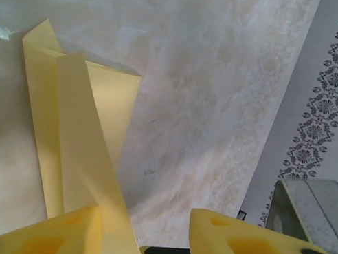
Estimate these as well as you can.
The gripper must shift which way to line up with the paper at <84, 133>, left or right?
left
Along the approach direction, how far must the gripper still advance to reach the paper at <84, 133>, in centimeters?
1.3
